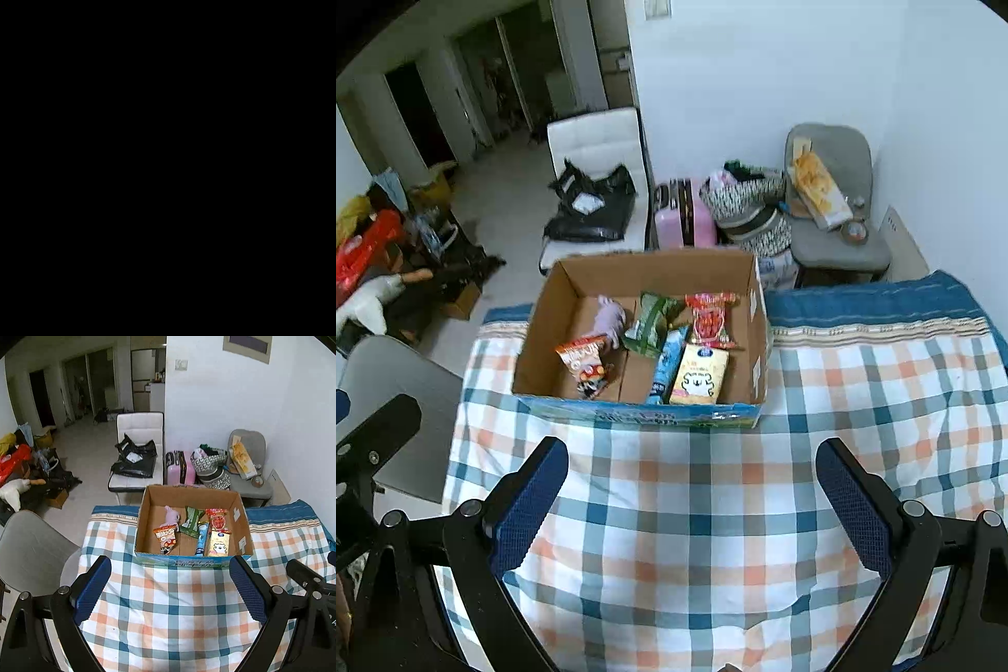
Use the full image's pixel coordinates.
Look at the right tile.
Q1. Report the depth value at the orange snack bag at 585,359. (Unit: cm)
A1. 44.4 centimeters

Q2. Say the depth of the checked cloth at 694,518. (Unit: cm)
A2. 36.7 centimeters

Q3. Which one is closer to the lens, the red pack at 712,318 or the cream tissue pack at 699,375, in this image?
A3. The cream tissue pack

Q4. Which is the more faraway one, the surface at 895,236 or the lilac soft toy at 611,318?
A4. The surface at 895,236

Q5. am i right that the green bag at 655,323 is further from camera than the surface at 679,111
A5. No

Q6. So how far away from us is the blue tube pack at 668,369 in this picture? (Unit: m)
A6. 0.463 meters

